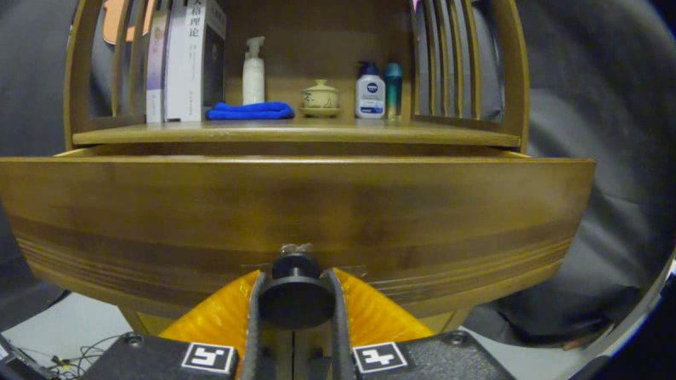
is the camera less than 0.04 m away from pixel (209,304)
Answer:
Nope.
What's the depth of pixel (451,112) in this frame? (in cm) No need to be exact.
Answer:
About 44 cm.
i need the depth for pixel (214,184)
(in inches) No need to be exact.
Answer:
About 5 in.
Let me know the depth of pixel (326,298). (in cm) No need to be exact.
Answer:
About 11 cm.
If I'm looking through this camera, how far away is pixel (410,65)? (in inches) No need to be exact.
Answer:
About 22 in.
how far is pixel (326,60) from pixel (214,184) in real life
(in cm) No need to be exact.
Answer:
About 52 cm.
